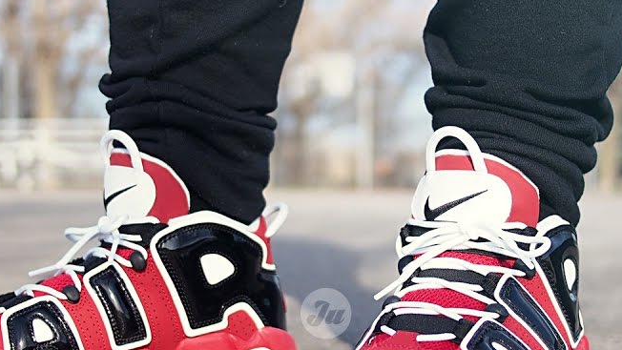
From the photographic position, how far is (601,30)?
1.02 metres

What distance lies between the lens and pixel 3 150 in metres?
14.5

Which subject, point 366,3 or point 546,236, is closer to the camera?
point 546,236

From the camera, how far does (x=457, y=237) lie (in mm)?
974

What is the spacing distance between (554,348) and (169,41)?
54 cm

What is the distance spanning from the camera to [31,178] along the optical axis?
13.0m

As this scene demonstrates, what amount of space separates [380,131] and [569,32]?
682 inches

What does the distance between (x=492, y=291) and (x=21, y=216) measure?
15.5 feet

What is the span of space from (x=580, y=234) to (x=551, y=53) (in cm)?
373

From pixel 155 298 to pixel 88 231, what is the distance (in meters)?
0.11

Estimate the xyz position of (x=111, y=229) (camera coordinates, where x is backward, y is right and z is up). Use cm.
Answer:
(-112, -22, -6)

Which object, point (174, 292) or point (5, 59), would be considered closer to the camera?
point (174, 292)

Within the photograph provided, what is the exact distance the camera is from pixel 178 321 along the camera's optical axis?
111cm

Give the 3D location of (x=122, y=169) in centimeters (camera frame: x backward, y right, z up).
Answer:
(-114, -21, 1)

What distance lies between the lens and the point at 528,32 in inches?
39.6

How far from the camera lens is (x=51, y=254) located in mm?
3154

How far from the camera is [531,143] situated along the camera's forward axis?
39.8 inches

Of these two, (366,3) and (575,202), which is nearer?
(575,202)

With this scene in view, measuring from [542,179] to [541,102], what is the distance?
78 millimetres

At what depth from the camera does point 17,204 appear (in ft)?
22.4

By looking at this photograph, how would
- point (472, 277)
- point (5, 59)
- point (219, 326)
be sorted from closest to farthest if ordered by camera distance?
1. point (472, 277)
2. point (219, 326)
3. point (5, 59)

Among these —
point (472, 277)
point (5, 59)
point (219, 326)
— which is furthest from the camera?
point (5, 59)

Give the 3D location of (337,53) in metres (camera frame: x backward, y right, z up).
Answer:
(-20.69, 0.54, 2.47)
